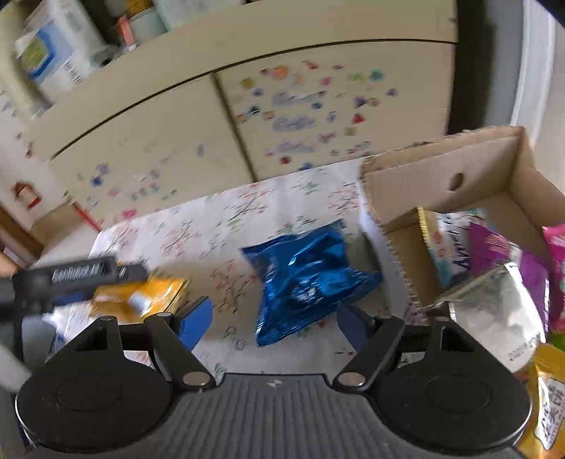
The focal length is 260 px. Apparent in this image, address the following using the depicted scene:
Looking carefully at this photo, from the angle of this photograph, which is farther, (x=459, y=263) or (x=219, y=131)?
(x=219, y=131)

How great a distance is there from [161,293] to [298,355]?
11.9 centimetres

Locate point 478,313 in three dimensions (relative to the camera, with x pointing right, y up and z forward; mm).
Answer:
(109, -38, 105)

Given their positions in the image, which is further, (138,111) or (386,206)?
(138,111)

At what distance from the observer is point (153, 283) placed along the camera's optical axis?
0.666 ft

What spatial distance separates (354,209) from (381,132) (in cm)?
11.0

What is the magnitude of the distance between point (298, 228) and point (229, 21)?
213 millimetres

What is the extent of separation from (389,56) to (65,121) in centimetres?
36.7

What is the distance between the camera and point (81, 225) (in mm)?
940

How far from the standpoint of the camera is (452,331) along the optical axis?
72mm

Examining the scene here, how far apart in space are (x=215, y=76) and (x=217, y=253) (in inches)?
7.07

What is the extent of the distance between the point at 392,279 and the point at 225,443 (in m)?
0.141

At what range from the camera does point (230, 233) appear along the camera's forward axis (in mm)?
279

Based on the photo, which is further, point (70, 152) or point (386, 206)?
point (70, 152)

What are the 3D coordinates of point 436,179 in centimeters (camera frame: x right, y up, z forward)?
(12.7, 4.9, 17.4)

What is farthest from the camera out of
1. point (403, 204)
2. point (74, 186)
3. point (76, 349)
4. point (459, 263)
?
point (74, 186)

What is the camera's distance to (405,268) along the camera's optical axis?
18.9 cm

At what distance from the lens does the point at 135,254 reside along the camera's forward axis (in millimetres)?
301

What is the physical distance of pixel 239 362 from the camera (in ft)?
0.614

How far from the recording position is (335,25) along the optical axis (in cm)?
17.9

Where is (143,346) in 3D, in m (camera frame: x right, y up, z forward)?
(-0.047, -0.038, 0.081)

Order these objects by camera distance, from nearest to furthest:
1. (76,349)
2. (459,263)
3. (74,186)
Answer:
1. (76,349)
2. (459,263)
3. (74,186)

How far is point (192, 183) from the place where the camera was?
1.031 feet
